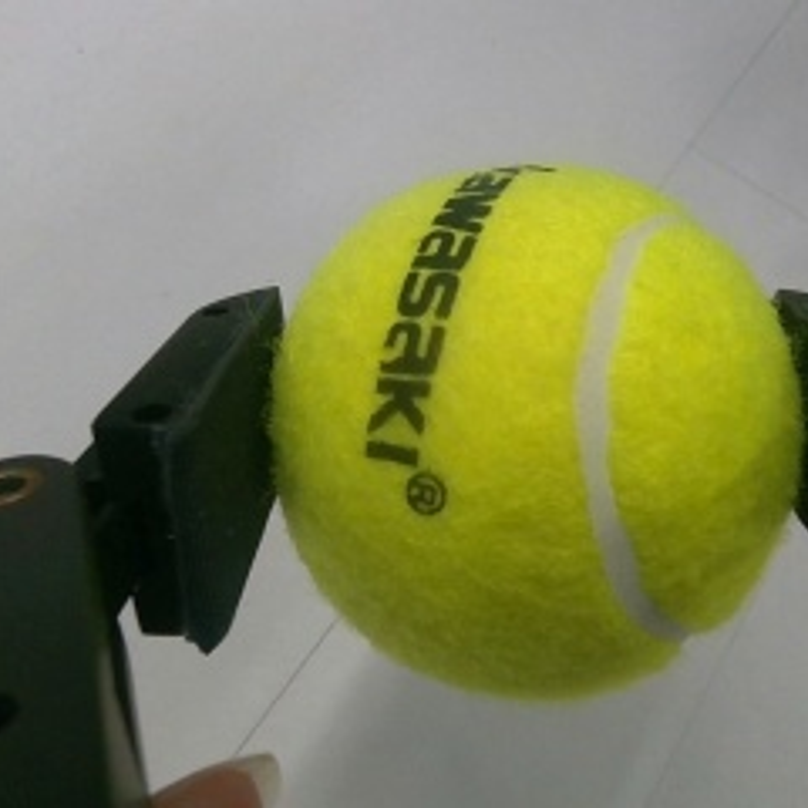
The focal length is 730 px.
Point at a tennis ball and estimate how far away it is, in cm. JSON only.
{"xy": [533, 419], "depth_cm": 7.6}
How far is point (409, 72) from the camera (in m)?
0.266
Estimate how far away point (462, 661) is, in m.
0.087
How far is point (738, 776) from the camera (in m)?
0.191
